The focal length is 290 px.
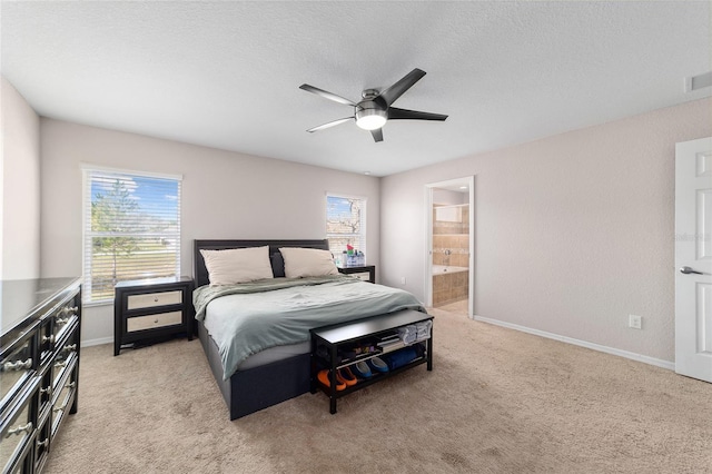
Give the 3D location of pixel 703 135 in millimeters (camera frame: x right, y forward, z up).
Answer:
(3065, 2531, 898)

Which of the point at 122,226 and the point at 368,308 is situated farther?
the point at 122,226

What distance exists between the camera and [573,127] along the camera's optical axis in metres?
3.19

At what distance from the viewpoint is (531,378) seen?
8.14ft

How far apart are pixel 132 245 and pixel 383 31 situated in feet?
11.6

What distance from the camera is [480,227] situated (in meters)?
4.19

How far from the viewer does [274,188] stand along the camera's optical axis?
443 centimetres

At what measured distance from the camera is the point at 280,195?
450 centimetres

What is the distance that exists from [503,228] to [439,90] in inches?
90.8

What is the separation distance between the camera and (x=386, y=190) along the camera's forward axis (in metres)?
5.69

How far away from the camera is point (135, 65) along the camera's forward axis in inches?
80.1

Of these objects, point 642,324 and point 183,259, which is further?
point 183,259

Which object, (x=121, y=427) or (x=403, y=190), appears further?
(x=403, y=190)

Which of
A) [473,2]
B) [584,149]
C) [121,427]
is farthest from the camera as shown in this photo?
[584,149]

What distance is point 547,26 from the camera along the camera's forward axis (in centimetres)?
167

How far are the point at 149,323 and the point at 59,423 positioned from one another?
158 cm

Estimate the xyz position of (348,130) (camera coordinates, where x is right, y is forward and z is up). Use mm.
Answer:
(-82, 3248, 1202)

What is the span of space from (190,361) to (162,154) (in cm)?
248

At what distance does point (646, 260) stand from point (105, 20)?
15.4 ft

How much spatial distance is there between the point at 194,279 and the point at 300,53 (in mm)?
2904

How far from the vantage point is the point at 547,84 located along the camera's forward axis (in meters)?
2.29

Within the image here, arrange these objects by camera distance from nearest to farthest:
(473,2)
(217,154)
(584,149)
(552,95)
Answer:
(473,2)
(552,95)
(584,149)
(217,154)

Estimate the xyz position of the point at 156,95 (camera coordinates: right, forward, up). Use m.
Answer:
(-1.71, 2.46, 1.22)
